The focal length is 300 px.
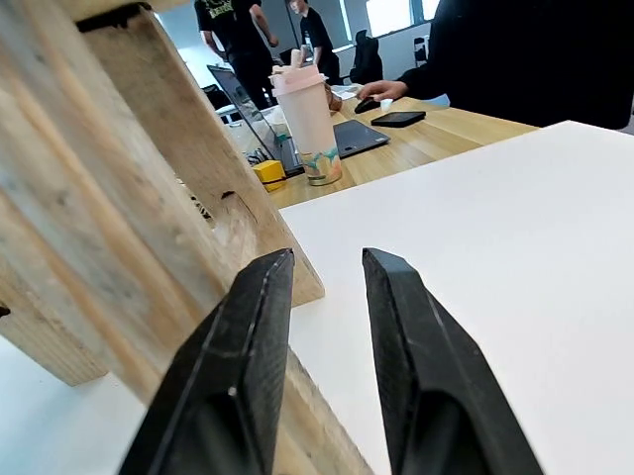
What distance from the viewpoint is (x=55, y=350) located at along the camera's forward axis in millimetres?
232

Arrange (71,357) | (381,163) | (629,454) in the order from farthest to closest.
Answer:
(381,163) > (71,357) > (629,454)

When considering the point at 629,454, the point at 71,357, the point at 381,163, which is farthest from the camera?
the point at 381,163

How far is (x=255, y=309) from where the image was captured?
0.215 ft

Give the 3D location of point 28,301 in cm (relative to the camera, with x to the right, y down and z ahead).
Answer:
(-20.5, 3.7, 20.8)

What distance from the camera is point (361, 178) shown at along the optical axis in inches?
19.91

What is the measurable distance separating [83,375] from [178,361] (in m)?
0.27

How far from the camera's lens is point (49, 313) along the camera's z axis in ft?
0.71

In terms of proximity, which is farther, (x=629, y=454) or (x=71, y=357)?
(x=71, y=357)

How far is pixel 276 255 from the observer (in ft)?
0.29

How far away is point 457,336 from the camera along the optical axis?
6.2 centimetres

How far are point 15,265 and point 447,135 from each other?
660 mm

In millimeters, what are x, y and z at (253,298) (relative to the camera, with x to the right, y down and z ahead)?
(-16, 11, 68)

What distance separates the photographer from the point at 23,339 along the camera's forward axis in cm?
22.2

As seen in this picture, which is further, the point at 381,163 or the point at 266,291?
the point at 381,163

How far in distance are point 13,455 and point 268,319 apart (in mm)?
282

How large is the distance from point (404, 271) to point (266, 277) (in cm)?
3.5

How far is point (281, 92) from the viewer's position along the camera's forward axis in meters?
0.45

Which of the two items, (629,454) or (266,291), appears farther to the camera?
(629,454)

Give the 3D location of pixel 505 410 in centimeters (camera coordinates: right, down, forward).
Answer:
(3.4, 3.0, 5.6)

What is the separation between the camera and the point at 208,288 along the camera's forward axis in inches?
3.52

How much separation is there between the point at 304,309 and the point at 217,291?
17.5 centimetres

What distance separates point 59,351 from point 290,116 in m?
0.40
